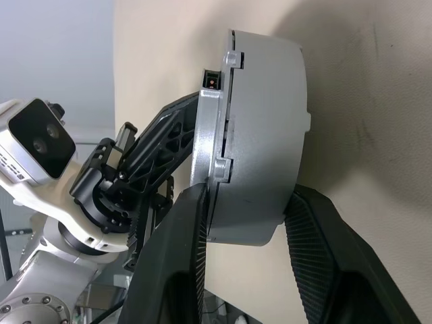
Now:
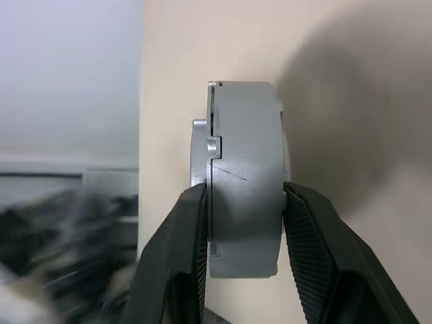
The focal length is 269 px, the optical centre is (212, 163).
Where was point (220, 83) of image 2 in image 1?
moved
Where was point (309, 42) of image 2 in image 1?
out of view
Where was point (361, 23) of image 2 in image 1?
out of view
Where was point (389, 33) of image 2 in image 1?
out of view
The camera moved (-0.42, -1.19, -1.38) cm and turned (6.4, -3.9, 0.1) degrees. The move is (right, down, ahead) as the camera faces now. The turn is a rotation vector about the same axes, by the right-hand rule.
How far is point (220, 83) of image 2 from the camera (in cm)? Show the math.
In image 1: it moved, so can't triangulate
Estimated depth ≈ 10.3 cm
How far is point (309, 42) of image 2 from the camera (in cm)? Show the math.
In image 1: out of view, so can't triangulate
Estimated depth ≈ 15.3 cm
